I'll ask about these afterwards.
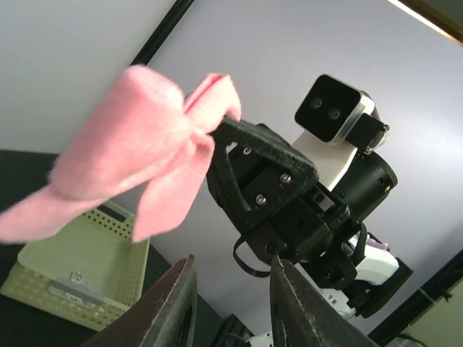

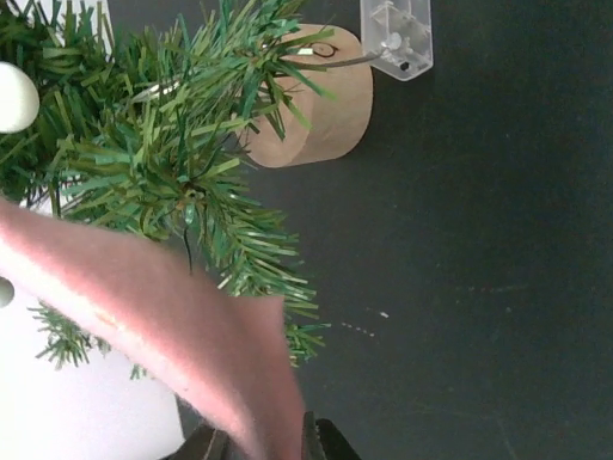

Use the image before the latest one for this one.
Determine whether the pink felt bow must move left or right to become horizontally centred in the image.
right
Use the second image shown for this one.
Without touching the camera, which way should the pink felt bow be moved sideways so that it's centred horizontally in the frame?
right
